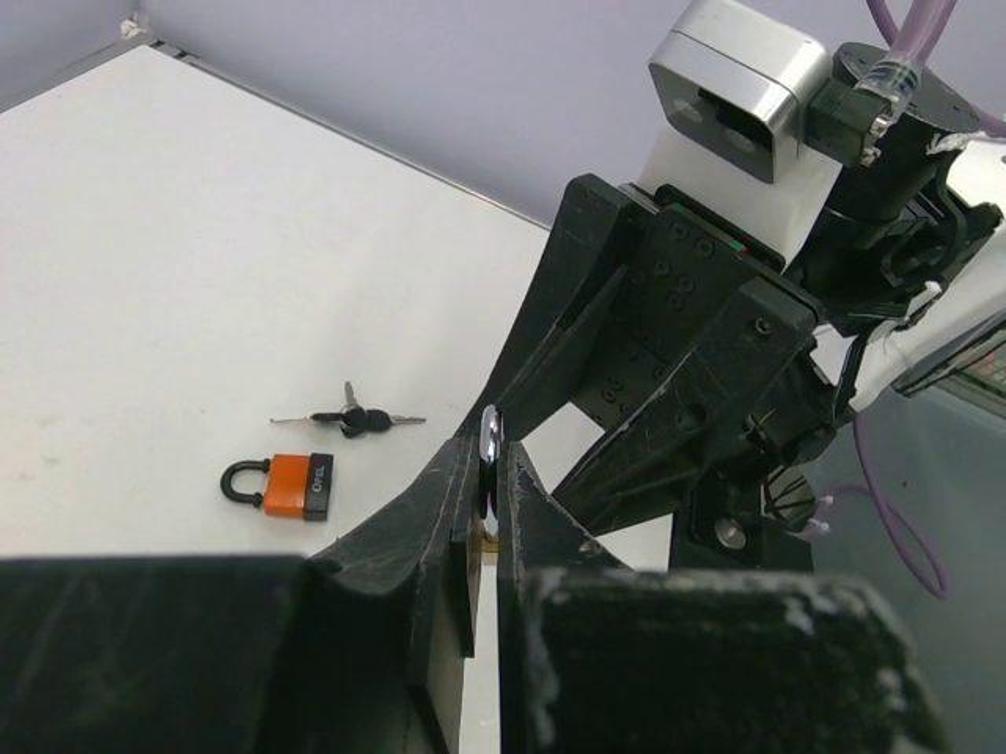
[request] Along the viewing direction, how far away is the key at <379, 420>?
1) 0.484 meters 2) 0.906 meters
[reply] 1
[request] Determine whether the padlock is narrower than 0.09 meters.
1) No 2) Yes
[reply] 2
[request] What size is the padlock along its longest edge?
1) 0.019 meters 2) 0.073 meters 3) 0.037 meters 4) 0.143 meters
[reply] 2
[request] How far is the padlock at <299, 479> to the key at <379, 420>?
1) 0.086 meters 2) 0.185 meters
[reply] 1
